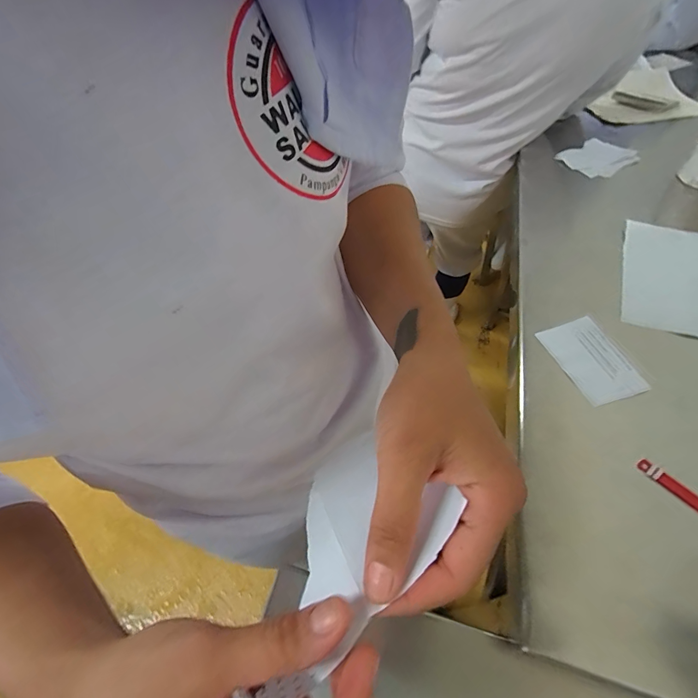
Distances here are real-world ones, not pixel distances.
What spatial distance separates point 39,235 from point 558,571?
1.280 ft

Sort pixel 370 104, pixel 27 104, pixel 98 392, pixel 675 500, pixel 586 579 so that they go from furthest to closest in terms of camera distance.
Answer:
1. pixel 675 500
2. pixel 586 579
3. pixel 370 104
4. pixel 98 392
5. pixel 27 104

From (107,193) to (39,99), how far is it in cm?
3.0

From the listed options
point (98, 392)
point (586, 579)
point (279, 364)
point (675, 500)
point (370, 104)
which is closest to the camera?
point (98, 392)

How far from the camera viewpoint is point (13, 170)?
0.386 ft

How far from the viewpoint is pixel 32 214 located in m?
0.123

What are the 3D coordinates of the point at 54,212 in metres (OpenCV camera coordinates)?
(-0.104, -0.048, 0.126)

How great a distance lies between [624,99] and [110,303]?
3.752ft

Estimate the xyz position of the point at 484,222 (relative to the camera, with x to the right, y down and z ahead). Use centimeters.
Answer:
(36.7, -34.2, 96.5)

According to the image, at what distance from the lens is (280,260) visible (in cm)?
16.8

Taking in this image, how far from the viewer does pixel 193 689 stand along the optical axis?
0.141 m

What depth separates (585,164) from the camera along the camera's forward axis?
2.169 feet

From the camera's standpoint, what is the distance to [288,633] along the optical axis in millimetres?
150

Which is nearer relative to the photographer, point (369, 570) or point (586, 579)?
point (369, 570)

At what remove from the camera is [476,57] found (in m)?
0.663

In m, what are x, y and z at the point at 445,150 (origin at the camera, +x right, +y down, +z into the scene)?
(0.216, -0.444, 0.796)

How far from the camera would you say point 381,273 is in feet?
0.858

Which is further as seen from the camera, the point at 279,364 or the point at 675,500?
the point at 675,500

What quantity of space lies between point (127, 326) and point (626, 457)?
1.405 feet

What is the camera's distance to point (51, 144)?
119 millimetres

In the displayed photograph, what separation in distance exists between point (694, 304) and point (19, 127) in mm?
609

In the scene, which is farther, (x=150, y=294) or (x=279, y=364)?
(x=279, y=364)

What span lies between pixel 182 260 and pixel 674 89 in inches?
47.93
